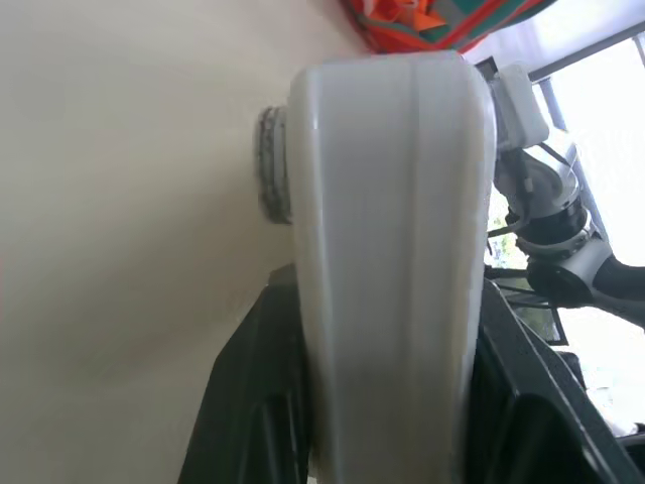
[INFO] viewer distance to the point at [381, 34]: 388 mm
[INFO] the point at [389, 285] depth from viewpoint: 58 mm
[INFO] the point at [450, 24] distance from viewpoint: 376 mm
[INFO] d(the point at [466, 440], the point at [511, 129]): 202 mm
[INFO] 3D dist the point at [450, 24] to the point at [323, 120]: 391 mm
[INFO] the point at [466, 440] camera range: 63 mm
